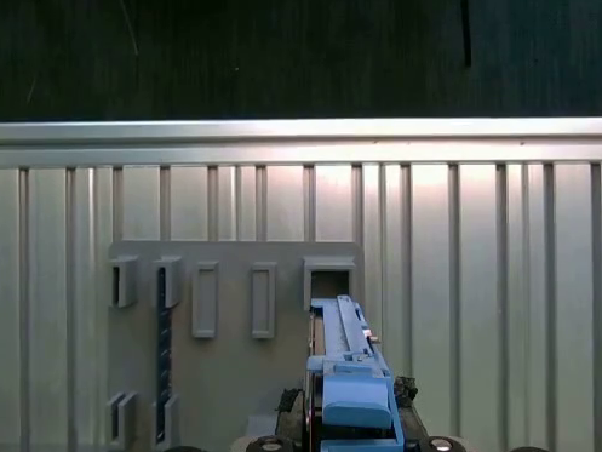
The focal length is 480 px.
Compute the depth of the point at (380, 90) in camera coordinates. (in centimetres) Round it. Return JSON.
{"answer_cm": 119}
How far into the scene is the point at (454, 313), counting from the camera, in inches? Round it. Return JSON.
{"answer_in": 15}
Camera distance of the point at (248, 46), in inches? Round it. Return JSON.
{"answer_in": 47}
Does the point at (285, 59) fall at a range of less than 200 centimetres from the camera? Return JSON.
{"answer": true}
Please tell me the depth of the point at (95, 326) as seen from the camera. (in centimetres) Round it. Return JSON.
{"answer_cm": 40}
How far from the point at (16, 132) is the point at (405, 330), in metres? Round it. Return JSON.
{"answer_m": 0.36}
